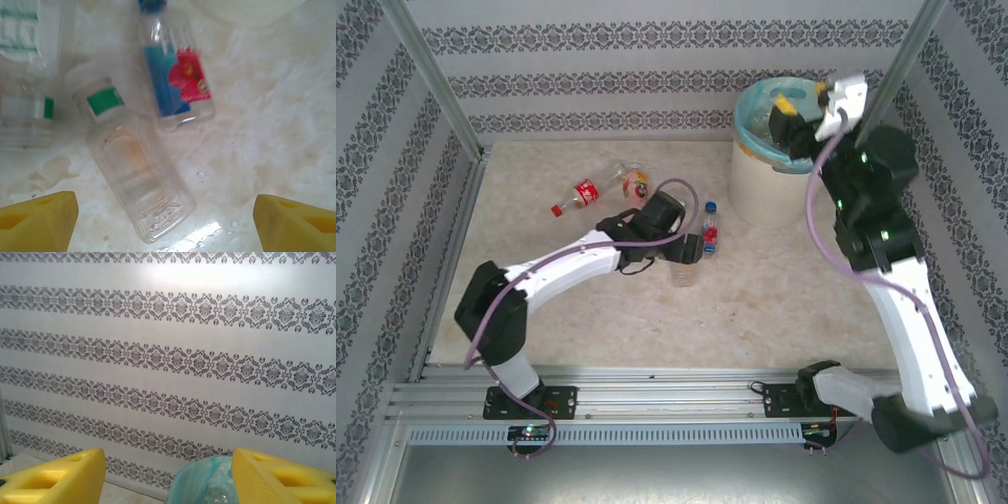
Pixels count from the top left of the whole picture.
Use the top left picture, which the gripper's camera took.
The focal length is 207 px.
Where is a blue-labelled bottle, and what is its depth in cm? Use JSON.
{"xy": [175, 79], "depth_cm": 19.1}
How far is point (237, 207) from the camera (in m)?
0.249
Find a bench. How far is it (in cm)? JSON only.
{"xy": [273, 116], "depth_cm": 28.3}
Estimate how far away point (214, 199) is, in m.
0.242
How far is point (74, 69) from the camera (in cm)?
18.5
